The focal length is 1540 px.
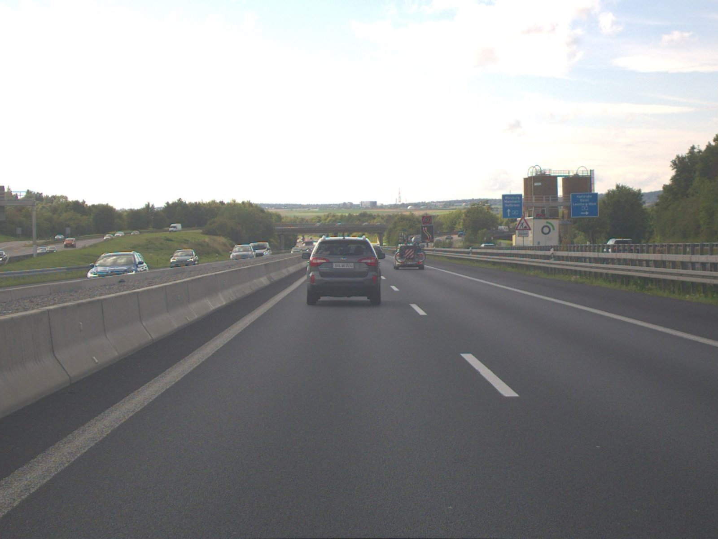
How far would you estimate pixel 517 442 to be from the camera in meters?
11.8

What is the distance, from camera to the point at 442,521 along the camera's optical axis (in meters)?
8.54

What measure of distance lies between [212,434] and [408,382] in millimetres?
4951

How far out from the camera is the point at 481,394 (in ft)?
51.1

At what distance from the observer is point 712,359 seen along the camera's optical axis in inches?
792

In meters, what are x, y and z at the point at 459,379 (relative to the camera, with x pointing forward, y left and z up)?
(17.37, -1.13, -1.23)

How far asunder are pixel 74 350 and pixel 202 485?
7.35 m

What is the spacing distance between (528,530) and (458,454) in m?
2.92

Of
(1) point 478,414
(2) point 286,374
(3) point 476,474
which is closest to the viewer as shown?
(3) point 476,474

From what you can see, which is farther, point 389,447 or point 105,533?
point 389,447

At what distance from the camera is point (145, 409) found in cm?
1422

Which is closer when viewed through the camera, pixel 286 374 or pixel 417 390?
pixel 417 390

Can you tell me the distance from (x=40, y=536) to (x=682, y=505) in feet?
12.0

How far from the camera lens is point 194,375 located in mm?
17982

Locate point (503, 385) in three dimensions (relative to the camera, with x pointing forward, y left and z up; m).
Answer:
(16.70, -1.57, -1.25)

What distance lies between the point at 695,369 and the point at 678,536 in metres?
10.8

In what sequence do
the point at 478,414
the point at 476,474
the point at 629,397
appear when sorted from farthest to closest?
the point at 629,397, the point at 478,414, the point at 476,474

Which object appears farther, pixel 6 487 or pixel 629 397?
pixel 629 397

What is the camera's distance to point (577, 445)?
11.8 m

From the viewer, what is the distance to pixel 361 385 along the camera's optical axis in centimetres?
1670

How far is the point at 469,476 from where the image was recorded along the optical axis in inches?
406

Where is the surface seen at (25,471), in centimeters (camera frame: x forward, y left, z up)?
(1033, 224, -135)

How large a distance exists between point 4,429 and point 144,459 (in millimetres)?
1968
